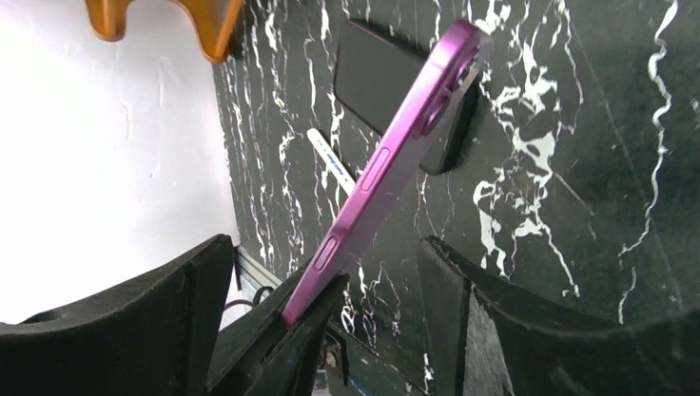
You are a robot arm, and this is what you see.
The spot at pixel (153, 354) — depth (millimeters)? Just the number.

84

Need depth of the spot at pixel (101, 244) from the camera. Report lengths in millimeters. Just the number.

680

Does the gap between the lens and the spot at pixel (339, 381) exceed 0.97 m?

no

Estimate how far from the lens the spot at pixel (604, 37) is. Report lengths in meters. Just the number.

0.200

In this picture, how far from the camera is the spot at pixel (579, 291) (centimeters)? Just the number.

23.8

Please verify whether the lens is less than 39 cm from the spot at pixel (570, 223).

yes

